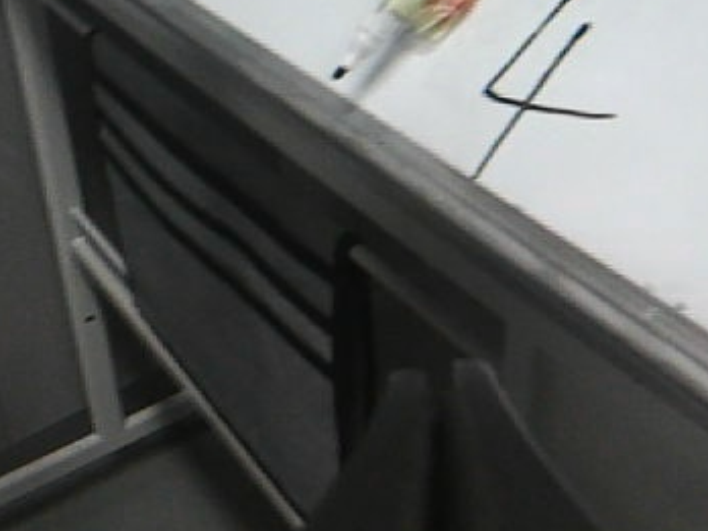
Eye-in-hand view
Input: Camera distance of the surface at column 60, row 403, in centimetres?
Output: 140.1 centimetres
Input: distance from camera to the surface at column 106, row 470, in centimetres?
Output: 151.2 centimetres
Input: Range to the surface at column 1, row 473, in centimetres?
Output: 140.7 centimetres
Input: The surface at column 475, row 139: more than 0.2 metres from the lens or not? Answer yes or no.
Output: Yes
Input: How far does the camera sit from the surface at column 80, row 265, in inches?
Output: 49.0 inches
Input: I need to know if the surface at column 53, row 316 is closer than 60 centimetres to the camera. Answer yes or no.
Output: No
